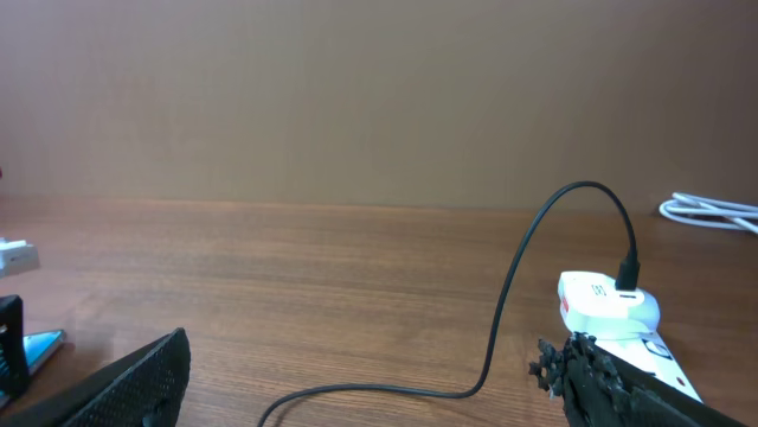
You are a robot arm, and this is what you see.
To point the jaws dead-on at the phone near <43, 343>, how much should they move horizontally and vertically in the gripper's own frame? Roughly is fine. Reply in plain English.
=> You'd move 31 cm left and 19 cm down.
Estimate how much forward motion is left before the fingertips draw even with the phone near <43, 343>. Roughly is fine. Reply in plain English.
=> Estimated 20 cm.
